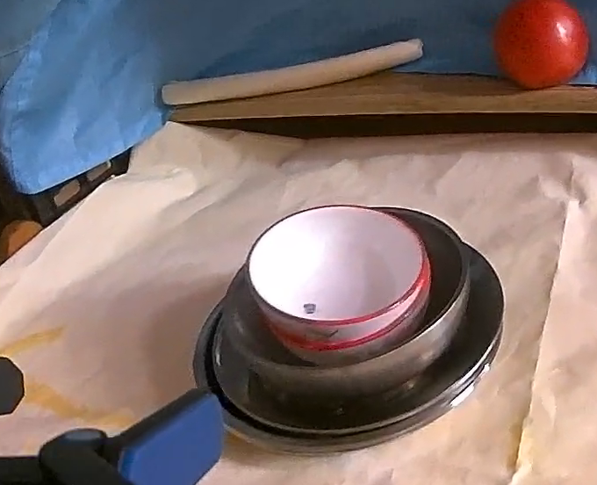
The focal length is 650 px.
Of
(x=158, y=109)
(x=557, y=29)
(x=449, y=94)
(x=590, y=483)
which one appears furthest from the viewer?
(x=158, y=109)

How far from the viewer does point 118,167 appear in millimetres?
614

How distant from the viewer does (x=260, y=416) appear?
0.289 m

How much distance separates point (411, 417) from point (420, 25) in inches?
15.08

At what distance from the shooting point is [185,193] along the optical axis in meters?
0.575

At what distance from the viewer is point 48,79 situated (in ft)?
1.616

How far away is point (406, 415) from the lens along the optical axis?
273 millimetres

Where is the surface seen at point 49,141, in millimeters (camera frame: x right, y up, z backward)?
(-211, 83, -519)

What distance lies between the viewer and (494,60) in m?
0.515

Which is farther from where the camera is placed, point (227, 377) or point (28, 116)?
point (28, 116)

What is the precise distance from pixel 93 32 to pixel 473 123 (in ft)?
1.100

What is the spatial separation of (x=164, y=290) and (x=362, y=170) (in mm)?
194

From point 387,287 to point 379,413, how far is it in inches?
2.18

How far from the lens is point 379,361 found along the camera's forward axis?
270mm

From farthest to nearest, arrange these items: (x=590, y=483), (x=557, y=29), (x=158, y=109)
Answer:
(x=158, y=109)
(x=557, y=29)
(x=590, y=483)

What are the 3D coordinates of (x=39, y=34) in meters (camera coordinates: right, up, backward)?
(-0.196, 0.149, -0.443)

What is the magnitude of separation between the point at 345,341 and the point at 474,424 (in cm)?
7.7

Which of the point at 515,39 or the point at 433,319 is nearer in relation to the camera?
the point at 433,319

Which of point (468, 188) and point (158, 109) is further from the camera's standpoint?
point (158, 109)

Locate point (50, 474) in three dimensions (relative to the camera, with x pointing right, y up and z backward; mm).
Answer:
(-36, -31, -83)

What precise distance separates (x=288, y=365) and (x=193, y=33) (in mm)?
387

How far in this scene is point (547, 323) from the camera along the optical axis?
336mm

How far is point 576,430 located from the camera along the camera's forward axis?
0.271 meters
